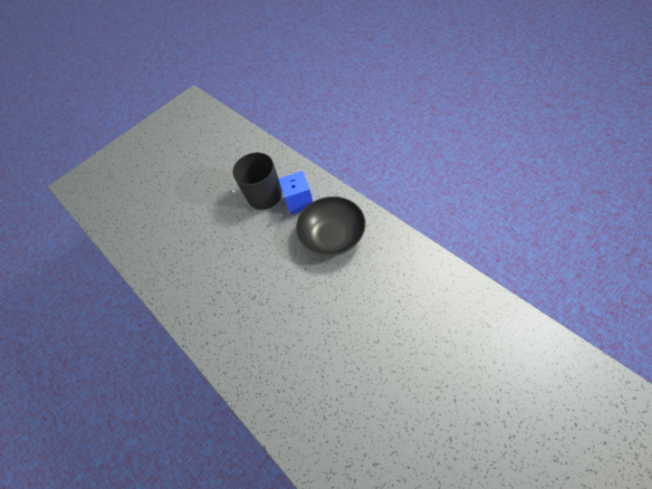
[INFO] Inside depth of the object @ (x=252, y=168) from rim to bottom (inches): 4.3 in
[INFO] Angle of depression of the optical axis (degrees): 59°
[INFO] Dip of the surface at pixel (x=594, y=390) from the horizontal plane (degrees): 0°
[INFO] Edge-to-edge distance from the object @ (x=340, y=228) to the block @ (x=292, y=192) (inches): 0.7 in
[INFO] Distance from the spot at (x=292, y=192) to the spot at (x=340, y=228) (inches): 5.9 in
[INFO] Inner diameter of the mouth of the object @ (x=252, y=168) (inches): 4.1 in
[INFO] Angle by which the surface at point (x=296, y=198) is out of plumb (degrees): 1°
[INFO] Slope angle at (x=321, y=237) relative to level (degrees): 1°
